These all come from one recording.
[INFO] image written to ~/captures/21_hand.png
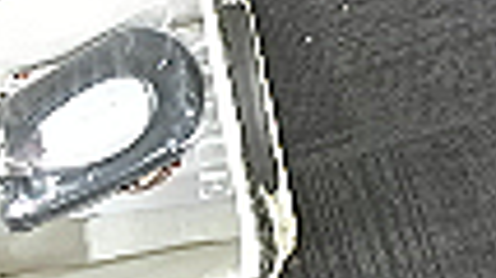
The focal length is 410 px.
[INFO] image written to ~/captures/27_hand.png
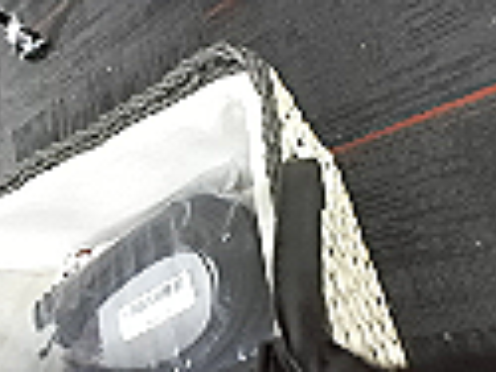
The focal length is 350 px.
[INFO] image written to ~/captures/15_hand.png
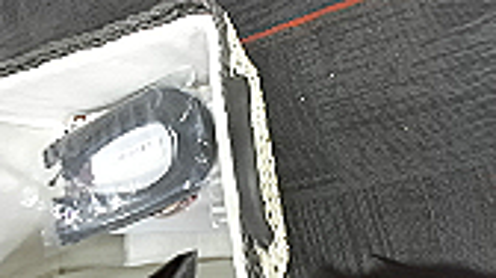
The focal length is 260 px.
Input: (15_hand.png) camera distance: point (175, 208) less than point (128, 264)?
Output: yes
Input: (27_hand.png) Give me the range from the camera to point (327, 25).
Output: Around 0.516 m.
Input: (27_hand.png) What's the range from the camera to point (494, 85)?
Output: Maybe 0.403 m.
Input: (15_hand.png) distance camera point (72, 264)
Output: 0.396 m from the camera.
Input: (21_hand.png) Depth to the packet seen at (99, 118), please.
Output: I'd estimate 0.418 m.
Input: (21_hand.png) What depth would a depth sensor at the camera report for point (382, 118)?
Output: Maybe 0.431 m.
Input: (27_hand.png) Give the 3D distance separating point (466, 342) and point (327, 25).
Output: Just about 0.449 m.
